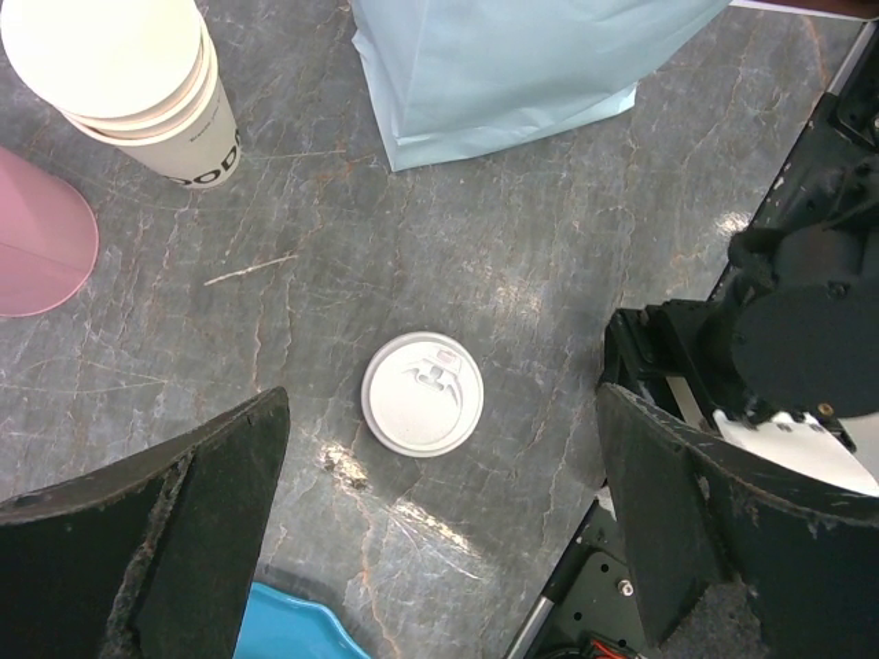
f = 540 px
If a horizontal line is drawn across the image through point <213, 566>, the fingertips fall above it.
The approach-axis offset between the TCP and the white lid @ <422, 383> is 14 centimetres.
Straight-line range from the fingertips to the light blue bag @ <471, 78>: 20 centimetres.
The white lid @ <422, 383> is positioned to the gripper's left.
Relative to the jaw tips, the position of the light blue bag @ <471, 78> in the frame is higher.
